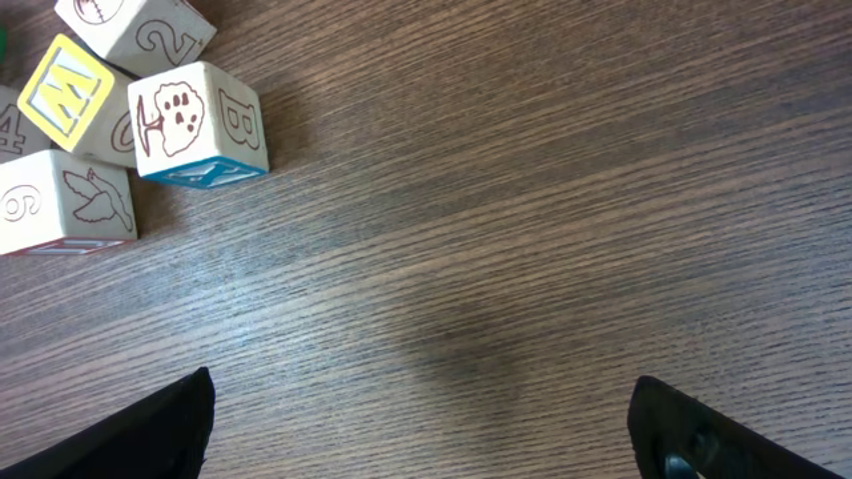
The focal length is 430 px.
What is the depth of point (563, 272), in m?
0.137
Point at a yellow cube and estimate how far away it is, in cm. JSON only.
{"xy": [73, 91], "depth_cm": 14.2}
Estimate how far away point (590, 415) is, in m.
0.133
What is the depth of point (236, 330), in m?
0.159
